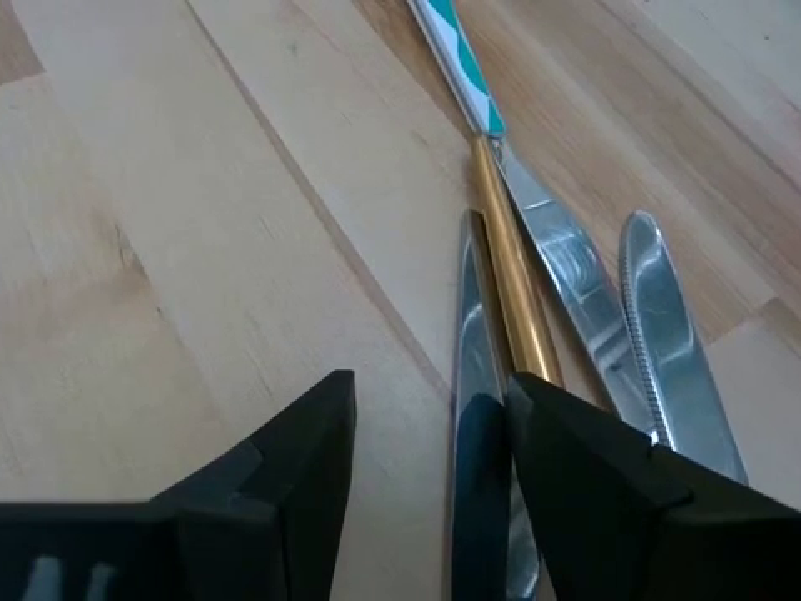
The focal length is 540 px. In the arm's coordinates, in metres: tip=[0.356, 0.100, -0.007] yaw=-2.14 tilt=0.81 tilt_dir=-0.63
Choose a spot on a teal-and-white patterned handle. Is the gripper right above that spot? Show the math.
Teal-and-white patterned handle: at (451, 32)
Where the gripper would land: (430, 402)
Error right in the picture ~ 0.009 m
Error up in the picture ~ 0.104 m
Picture right, in the arm's axes = (cos(yaw), sin(yaw)) = (cos(-2.14), sin(-2.14)) = (-0.539, -0.842)
Picture up, in the arm's axes = (-sin(yaw), cos(yaw)) = (0.842, -0.539)
Move = error right * picture right + error up * picture up = 0.009 * (-0.539, -0.842) + 0.104 * (0.842, -0.539) = (0.083, -0.064) m
Goal = tip + move = (0.356, 0.100) + (0.083, -0.064) = (0.439, 0.036) m
Length of the move = sqrt(0.083**2 + (-0.064)**2) = 0.105 m
Lined up (within 0.02 m)? 0.105 >= 0.02, so no
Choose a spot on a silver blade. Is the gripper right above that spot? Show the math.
Silver blade: at (670, 353)
Where the gripper would land: (430, 402)
Error right in the picture ~ 0.056 m
Error up in the picture ~ 0.012 m
Picture right, in the arm's axes = (cos(yaw), sin(yaw)) = (cos(-2.14), sin(-2.14)) = (-0.539, -0.842)
Picture up, in the arm's axes = (-sin(yaw), cos(yaw)) = (0.842, -0.539)
Move = error right * picture right + error up * picture up = 0.056 * (-0.539, -0.842) + 0.012 * (0.842, -0.539) = (-0.020, -0.054) m
Goal = tip + move = (0.356, 0.100) + (-0.020, -0.054) = (0.336, 0.046) m
Length of the move = sqrt((-0.020)**2 + (-0.054)**2) = 0.058 m
Lined up (within 0.02 m)? 0.058 >= 0.02, so no
